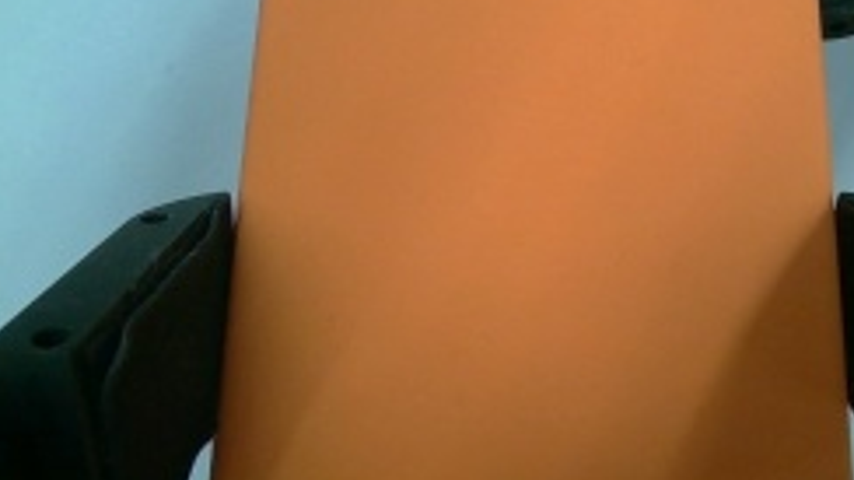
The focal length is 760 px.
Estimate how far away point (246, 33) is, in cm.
21.6
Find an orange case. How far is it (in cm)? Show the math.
Position in the image: (530, 439)
Endpoints: (239, 238), (831, 238)
Size in pixels = 831 - 239 = 592 px
Real size ~ 6.9 cm
Distance = focal length * real size / size in pixels = 760 * 6.9 / 592 = 8.9 cm
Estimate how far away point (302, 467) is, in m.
0.083
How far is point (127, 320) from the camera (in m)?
0.070
